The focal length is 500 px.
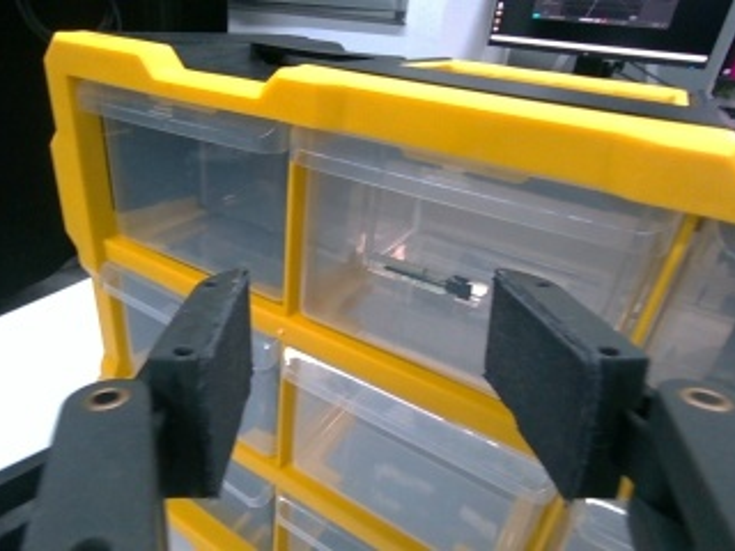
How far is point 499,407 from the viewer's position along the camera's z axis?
180 mm

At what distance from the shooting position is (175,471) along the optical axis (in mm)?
76

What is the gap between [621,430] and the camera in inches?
3.03

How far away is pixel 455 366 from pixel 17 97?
4.736 ft

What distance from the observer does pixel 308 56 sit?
0.742ft

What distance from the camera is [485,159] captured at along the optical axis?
143 mm

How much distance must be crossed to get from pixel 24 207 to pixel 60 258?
0.641ft

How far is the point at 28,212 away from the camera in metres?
1.297

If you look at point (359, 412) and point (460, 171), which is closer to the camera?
point (460, 171)

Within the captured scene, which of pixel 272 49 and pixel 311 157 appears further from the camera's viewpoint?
pixel 272 49

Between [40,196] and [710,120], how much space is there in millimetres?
1548

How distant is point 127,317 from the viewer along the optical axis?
0.923 ft

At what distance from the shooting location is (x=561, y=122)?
0.132 meters

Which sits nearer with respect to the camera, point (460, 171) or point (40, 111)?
point (460, 171)

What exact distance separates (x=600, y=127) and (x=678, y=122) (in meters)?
0.018

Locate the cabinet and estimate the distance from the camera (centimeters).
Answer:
[485, 122], 14.0 centimeters

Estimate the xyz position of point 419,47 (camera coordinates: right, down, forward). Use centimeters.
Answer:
(13.4, -60.5, 133.0)

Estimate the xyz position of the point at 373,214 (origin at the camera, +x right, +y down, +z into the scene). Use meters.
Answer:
(0.002, -0.022, 0.179)
